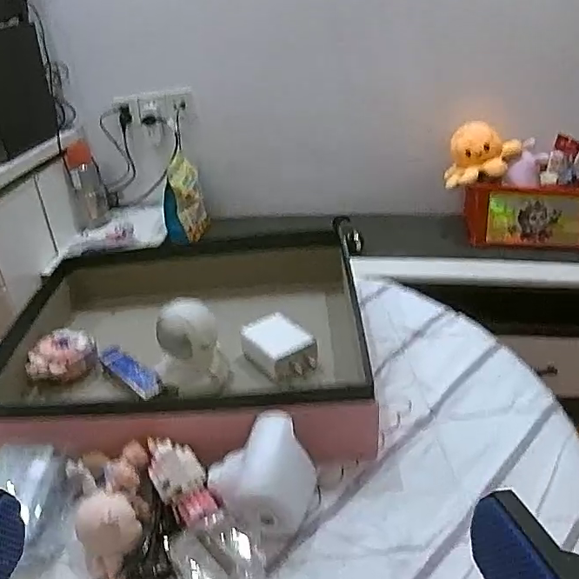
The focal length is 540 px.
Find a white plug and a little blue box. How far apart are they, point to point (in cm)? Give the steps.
White plug: pixel (278, 346), depth ≈ 39.6 cm
Little blue box: pixel (130, 370), depth ≈ 40.5 cm
Gap in the image plane ≈ 11.4 cm
Depth gap = 40.5 - 39.6 = 0.9 cm
Total distance = sqrt(gap in the image plane^2 + depth gap^2) = sqrt(11.4^2 + 0.9^2) = 11.4 cm
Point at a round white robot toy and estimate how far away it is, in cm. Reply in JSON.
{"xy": [189, 344], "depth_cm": 36.2}
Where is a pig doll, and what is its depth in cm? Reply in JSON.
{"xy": [107, 522], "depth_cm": 27.3}
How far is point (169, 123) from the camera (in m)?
1.413
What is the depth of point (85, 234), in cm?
148.1
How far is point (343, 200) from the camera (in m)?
1.446
